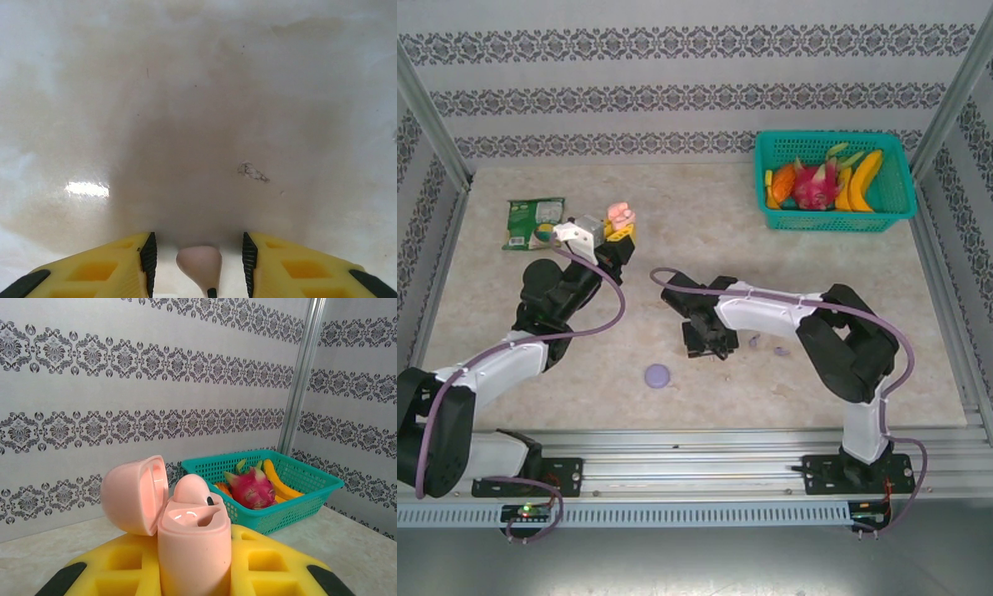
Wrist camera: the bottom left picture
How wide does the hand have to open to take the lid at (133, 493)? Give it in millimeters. 20 millimeters, roughly.
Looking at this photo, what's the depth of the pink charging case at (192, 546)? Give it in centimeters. It's roughly 5.8 centimeters from the lens.
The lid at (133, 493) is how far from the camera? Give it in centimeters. 6.1 centimeters, roughly.
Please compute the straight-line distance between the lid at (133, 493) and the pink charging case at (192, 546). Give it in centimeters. Straight line: 2.0 centimeters.
